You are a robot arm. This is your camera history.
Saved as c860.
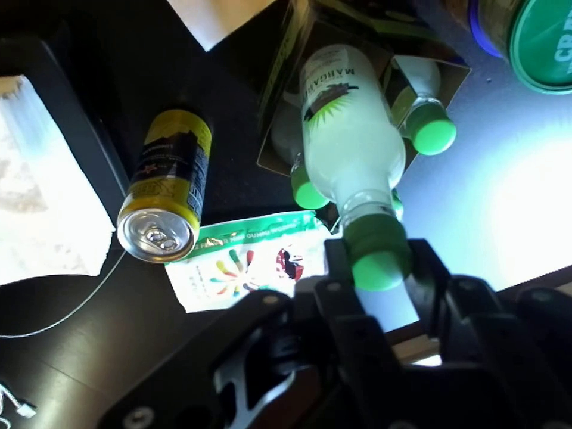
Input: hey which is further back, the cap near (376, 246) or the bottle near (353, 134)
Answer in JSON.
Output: {"estimate": "bottle"}
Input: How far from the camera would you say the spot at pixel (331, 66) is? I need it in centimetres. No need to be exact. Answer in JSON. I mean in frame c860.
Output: {"estimate_cm": 24}
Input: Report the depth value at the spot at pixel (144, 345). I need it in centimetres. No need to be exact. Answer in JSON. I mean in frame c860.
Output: {"estimate_cm": 65}
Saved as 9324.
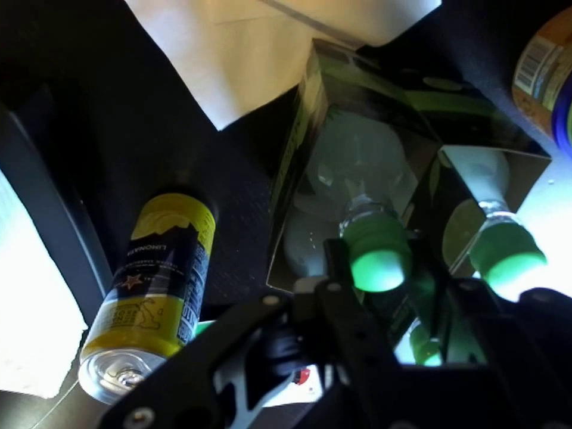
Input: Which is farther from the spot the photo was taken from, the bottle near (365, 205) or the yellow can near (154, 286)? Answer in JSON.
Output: {"estimate": "yellow can"}
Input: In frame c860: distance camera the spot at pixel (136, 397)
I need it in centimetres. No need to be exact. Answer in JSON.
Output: {"estimate_cm": 9}
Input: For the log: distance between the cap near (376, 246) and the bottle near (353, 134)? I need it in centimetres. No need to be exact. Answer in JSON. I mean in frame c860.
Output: {"estimate_cm": 6}
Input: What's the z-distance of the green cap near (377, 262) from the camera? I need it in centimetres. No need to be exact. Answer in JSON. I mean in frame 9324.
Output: {"estimate_cm": 15}
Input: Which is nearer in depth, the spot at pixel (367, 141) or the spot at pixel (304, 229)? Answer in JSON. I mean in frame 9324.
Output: {"estimate": "spot at pixel (367, 141)"}
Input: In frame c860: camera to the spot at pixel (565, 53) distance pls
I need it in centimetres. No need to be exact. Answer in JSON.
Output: {"estimate_cm": 27}
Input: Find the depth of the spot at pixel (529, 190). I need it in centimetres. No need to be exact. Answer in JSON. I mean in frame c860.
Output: {"estimate_cm": 50}
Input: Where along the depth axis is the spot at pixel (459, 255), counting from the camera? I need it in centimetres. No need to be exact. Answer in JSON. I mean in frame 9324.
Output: {"estimate_cm": 19}
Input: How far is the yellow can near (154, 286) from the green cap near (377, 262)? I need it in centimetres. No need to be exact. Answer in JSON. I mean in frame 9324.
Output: {"estimate_cm": 15}
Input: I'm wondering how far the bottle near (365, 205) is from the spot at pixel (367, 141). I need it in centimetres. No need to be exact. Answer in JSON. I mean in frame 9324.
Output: {"estimate_cm": 3}
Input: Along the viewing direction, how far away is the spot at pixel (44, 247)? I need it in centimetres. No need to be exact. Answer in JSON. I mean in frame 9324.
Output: {"estimate_cm": 32}
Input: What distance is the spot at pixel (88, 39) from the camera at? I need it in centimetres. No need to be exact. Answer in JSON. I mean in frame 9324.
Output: {"estimate_cm": 27}
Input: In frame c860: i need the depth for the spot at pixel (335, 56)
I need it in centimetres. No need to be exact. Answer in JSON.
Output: {"estimate_cm": 25}
